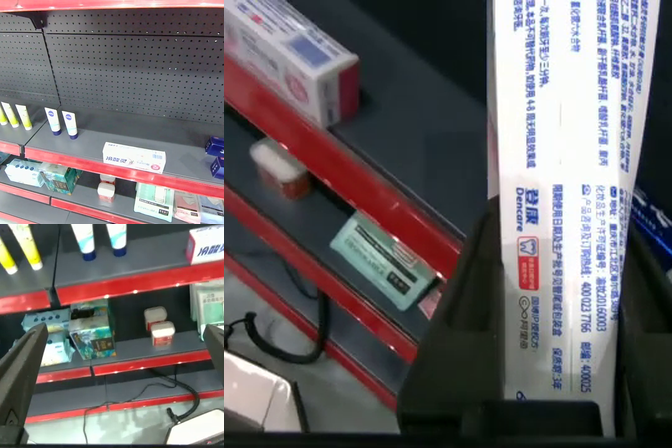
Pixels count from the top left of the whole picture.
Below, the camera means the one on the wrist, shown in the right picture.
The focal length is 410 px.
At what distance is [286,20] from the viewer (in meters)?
0.34

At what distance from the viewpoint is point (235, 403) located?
89.8 centimetres

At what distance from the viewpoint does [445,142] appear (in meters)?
0.39

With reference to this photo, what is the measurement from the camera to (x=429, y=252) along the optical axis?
1.202ft

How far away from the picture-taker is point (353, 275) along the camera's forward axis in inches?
29.42

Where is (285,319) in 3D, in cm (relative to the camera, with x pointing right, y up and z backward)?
(-41.7, -25.1, -115.8)

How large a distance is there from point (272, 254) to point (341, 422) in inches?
18.30

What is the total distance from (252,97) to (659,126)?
1.455 feet

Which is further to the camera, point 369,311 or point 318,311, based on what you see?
point 318,311

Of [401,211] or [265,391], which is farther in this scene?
[265,391]

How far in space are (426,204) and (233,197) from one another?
542 millimetres

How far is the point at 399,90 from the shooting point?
413 mm

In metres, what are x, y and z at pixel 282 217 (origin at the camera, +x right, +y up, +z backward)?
(-0.284, 0.012, -0.771)

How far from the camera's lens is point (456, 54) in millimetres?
452

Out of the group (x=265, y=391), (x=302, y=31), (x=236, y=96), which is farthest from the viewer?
(x=265, y=391)

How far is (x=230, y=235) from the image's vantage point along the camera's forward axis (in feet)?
3.64

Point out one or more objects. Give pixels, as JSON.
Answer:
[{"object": "long white toothpaste box", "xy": [573, 137]}]

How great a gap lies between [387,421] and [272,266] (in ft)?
1.62
